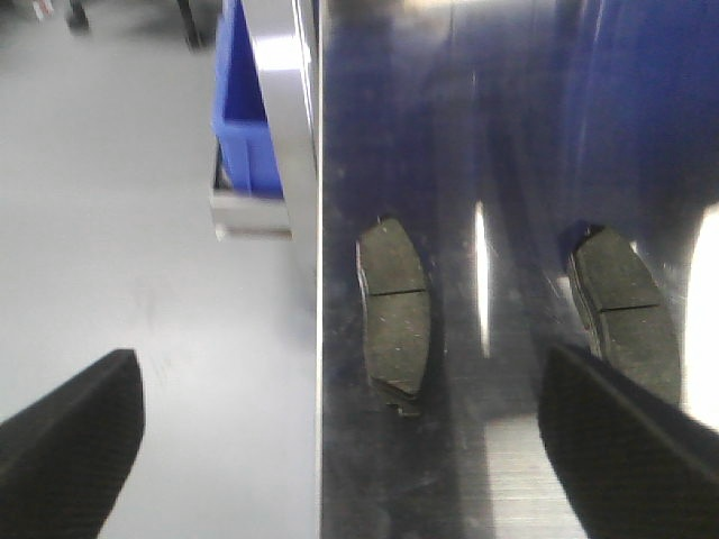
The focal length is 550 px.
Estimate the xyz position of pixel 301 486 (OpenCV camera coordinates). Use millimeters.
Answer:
(-80, 435, 1000)

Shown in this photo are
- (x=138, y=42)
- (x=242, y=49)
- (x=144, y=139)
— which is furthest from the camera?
(x=138, y=42)

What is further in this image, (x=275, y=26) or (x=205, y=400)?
(x=205, y=400)

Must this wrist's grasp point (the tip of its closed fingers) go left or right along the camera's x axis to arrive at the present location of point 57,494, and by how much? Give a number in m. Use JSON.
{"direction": "left", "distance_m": 0.045}

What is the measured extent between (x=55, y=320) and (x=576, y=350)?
1.171 m

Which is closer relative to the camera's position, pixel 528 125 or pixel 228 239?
pixel 528 125

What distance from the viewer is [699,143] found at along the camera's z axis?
356mm

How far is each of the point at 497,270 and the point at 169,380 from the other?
949 mm

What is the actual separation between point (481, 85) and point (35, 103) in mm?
1497

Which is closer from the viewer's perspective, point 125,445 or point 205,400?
point 125,445

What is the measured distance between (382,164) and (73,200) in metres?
1.206

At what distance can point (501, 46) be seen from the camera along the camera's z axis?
41.2cm

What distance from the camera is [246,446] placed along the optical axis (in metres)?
1.048

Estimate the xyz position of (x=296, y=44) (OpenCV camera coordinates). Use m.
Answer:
(-0.049, -0.195, 0.540)

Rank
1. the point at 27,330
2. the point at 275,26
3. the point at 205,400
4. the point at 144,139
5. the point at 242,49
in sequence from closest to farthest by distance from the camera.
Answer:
the point at 275,26 → the point at 242,49 → the point at 205,400 → the point at 27,330 → the point at 144,139

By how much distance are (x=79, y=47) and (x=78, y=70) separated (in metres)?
0.096

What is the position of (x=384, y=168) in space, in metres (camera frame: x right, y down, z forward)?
(0.025, -0.049, 0.357)

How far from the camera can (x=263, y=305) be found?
1.188 metres

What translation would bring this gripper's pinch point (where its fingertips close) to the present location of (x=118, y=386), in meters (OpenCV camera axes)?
(-0.043, -0.003, -0.016)

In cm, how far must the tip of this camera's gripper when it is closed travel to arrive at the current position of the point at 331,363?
17.5

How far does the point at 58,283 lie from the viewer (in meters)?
1.237

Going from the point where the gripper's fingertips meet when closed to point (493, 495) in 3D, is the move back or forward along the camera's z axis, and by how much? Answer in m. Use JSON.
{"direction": "forward", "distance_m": 0.139}

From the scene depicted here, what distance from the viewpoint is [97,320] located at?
1.188 metres

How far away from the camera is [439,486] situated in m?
0.262

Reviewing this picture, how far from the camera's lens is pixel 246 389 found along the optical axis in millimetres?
1102

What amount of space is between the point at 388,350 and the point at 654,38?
0.316 meters

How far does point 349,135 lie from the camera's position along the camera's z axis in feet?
1.225
